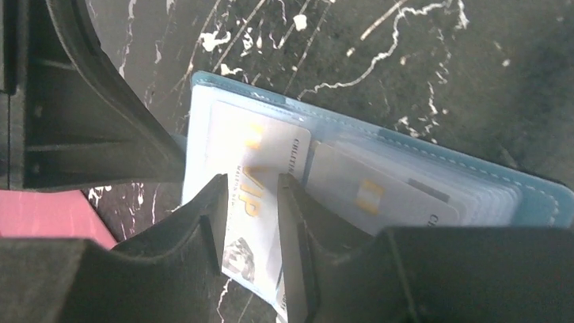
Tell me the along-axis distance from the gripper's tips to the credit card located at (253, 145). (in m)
0.015 m
